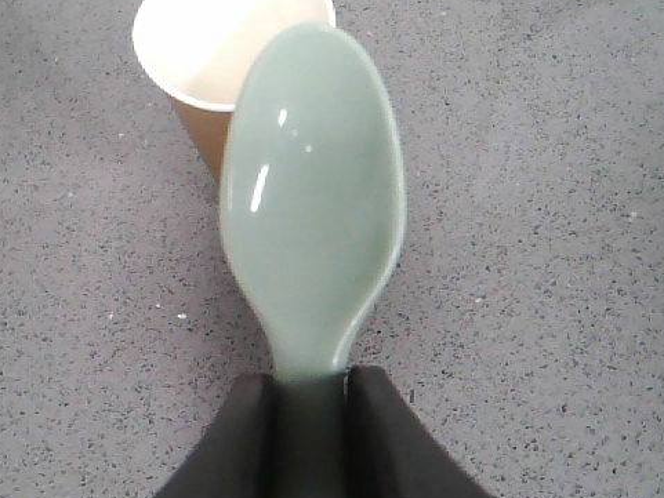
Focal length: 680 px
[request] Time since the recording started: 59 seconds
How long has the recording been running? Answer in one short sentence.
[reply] The recording has been running for 59 seconds.
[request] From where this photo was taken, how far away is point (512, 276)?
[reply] About 15.2 inches
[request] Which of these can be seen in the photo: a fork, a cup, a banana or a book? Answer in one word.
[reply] Cup
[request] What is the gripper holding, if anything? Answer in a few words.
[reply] A pale green spoon
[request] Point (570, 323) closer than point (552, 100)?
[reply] Yes
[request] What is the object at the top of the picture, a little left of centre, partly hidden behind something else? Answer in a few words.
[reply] A brown cup, white inside
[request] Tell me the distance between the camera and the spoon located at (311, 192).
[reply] About 5.2 inches
